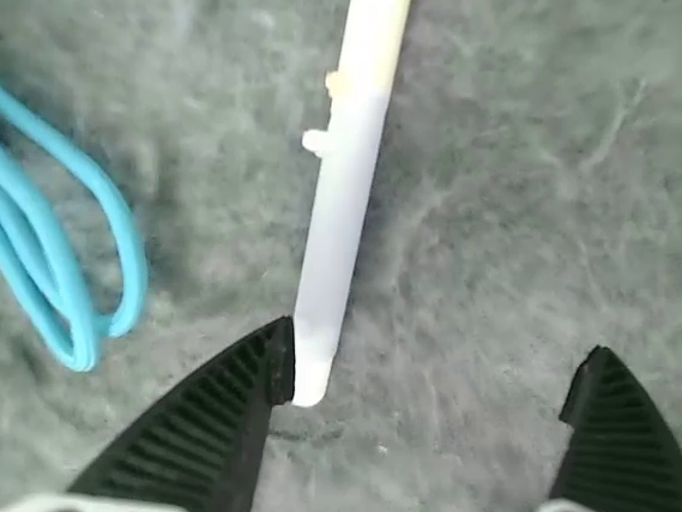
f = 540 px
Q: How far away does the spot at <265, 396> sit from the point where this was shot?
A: 112 mm
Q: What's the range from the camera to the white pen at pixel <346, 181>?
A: 125 mm
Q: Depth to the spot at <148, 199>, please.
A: 137 mm
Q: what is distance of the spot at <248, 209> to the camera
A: 135 mm
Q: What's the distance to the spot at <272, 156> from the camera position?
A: 131 mm
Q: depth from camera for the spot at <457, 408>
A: 146 mm
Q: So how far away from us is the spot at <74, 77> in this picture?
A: 130 mm
